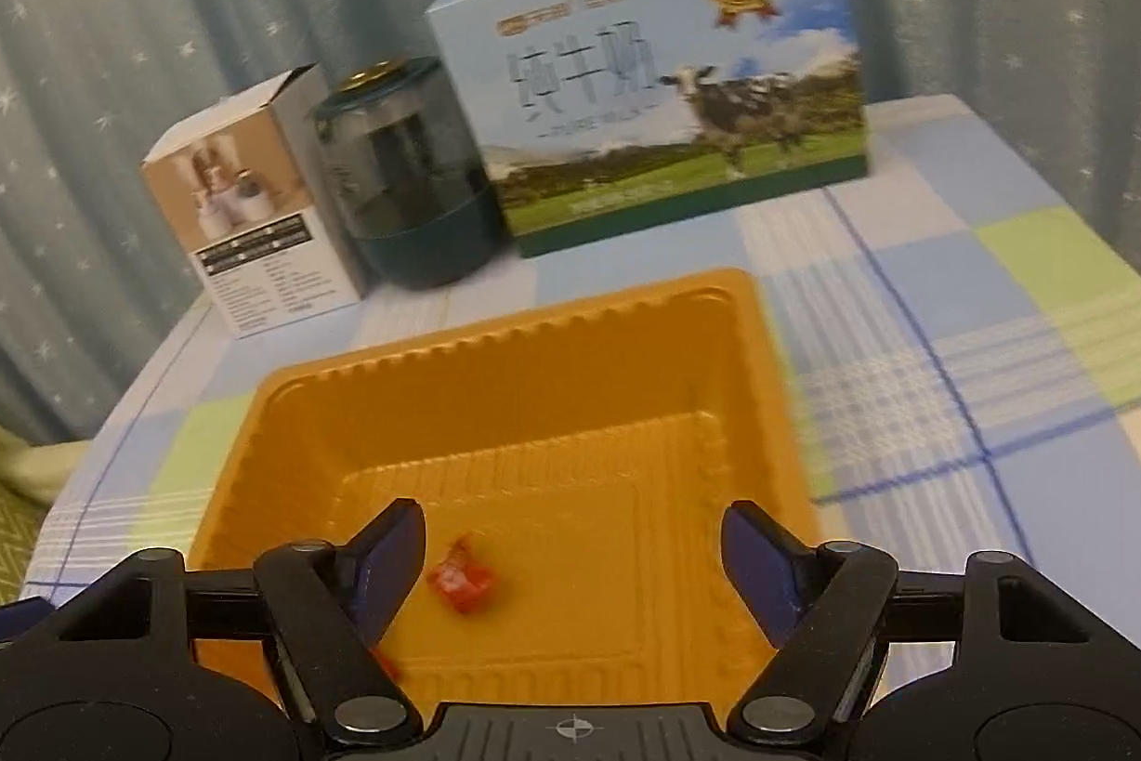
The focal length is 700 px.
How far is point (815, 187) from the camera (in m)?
0.481
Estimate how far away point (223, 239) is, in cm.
51.3
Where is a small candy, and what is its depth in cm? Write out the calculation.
Pixel: (462, 579)
Edges: (444, 558), (490, 598)
Span in the image = √((490 - 444)² + (598 - 558)²) = 61 px
Physical span ≈ 2.7 cm
Distance = focal length × physical span / span in the image = 700 × 2.7 / 61 = 31.0 cm
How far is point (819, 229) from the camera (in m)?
0.442
